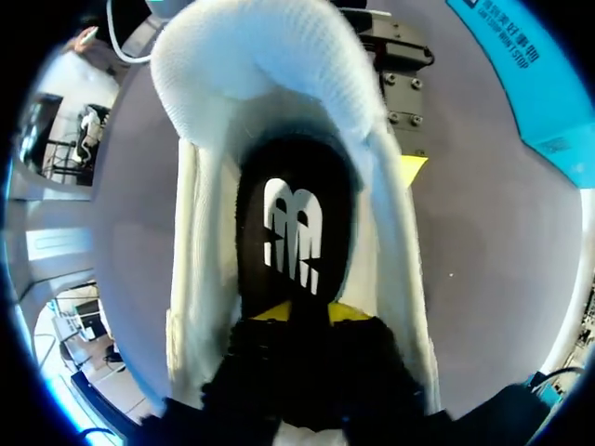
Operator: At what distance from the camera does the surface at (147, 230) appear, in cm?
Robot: 15.3 centimetres.
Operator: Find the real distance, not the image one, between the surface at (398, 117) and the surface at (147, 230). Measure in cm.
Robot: 23.3 centimetres.
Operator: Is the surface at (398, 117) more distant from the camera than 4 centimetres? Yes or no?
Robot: Yes.
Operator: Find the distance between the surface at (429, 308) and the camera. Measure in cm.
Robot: 12.5 centimetres.
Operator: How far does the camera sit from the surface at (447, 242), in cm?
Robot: 12.1 centimetres.
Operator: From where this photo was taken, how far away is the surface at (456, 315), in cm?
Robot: 12.1 centimetres.
